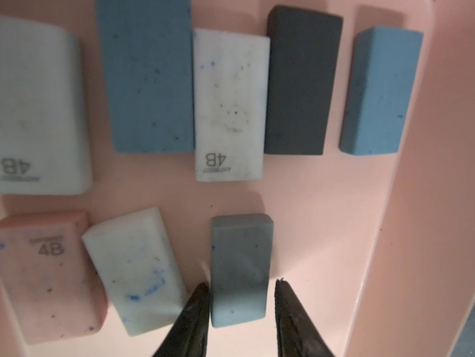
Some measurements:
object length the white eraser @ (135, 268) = 0.045 m
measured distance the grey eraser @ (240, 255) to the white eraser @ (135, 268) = 0.038 m
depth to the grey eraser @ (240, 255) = 0.079 m
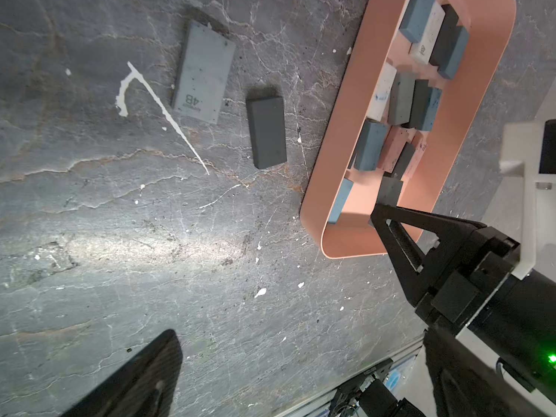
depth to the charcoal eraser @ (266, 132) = 0.176 m
